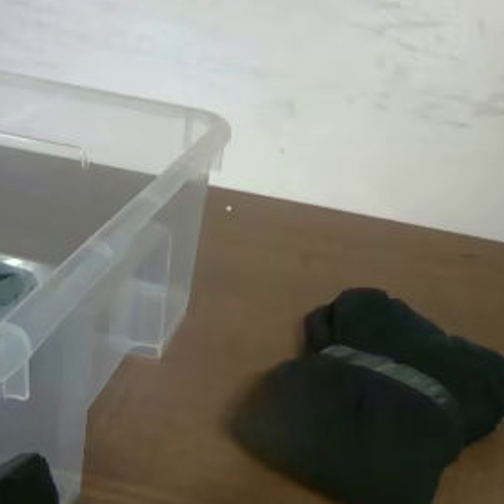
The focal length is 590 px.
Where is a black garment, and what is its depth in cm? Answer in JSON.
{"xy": [344, 423], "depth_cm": 29.8}
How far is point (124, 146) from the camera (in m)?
0.381
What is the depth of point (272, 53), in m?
0.570
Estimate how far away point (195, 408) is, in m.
0.341
